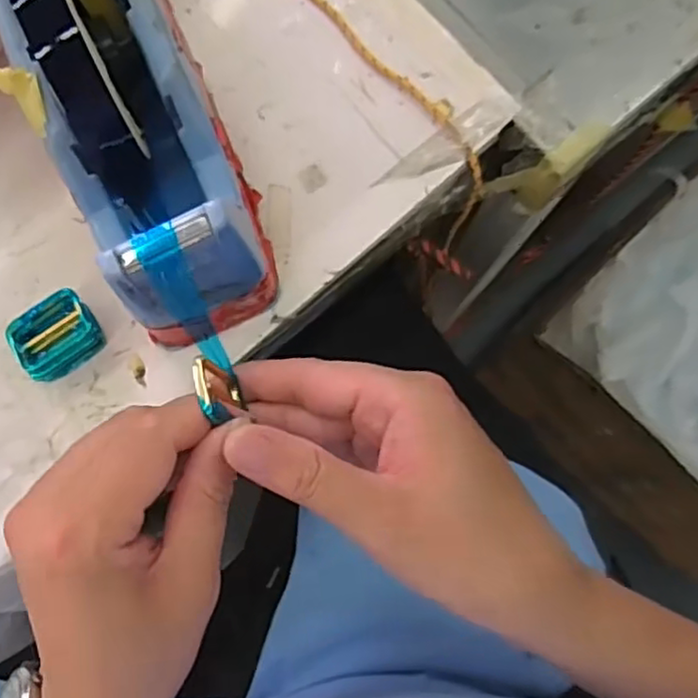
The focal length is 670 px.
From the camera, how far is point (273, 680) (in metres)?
0.413

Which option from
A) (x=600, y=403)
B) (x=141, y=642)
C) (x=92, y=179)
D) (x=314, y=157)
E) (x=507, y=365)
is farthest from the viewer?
(x=507, y=365)

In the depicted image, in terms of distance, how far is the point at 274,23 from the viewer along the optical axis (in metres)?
0.378

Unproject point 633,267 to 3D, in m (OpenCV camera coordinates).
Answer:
(0.277, -0.074, 0.759)

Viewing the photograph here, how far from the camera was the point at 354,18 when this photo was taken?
0.381 meters

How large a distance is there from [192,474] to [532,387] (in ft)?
2.309

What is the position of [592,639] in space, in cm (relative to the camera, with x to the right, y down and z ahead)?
(8.6, 10.8, 25.1)

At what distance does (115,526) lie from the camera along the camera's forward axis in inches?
8.62

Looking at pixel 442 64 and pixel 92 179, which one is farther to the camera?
pixel 442 64

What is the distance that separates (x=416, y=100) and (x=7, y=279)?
0.239 meters

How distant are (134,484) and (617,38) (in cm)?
31.5

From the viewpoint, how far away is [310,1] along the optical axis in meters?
0.378

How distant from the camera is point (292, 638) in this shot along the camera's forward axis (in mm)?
424

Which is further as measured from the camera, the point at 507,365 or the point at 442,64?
the point at 507,365

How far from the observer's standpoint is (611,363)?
2.515 ft

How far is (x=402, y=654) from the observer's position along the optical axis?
409mm

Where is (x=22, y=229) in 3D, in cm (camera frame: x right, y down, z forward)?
(-18.7, -6.7, 36.6)

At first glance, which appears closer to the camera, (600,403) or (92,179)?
(92,179)

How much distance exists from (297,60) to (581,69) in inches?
5.50

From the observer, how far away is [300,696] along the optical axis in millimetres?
405

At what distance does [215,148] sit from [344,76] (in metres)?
0.096

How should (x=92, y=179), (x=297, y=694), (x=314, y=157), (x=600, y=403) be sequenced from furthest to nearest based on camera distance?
(x=600, y=403) → (x=297, y=694) → (x=314, y=157) → (x=92, y=179)

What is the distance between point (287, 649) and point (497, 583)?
234 mm
